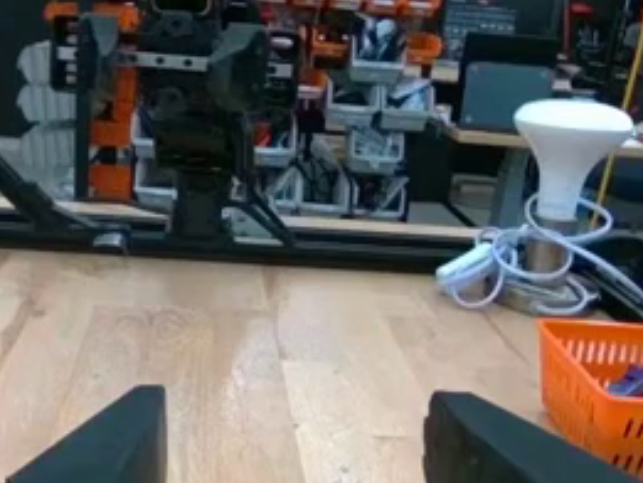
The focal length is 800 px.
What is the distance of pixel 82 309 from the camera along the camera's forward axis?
1.932 ft

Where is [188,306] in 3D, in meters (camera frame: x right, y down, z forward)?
(-0.107, 0.052, 0.620)

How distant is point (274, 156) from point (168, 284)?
5.598 feet

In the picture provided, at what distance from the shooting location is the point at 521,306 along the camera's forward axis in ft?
2.279

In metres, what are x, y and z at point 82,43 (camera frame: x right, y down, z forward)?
(-0.163, -0.135, 0.525)

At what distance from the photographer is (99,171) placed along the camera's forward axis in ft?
8.491

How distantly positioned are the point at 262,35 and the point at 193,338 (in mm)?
221

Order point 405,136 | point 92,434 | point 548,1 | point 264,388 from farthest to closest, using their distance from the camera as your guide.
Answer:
point 548,1 → point 405,136 → point 264,388 → point 92,434

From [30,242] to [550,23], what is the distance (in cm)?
473.5

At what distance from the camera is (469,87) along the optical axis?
230.1cm

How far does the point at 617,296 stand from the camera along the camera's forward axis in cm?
70.3

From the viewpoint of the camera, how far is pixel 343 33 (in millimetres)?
2301

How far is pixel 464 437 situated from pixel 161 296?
0.559m

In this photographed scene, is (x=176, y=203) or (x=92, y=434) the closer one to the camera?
(x=92, y=434)

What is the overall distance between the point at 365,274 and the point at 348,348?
0.166 m

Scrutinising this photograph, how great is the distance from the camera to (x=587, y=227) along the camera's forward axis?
2.335 ft

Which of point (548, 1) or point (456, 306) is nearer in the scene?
point (456, 306)

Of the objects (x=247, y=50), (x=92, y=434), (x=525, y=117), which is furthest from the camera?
(x=525, y=117)

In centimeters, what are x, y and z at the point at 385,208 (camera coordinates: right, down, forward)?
(18.0, -9.6, 241.7)

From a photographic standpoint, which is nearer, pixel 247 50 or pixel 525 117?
pixel 247 50

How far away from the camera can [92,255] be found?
0.705 m

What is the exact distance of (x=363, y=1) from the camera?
224.7 cm

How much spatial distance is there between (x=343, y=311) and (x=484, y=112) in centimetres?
176.7
